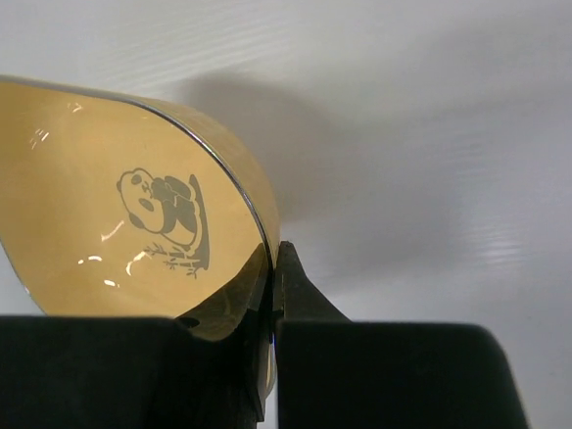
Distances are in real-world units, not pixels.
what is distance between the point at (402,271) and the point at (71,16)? 26.9 centimeters.
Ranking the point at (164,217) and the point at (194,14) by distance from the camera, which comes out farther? The point at (194,14).
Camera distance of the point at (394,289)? 25.7 centimeters.
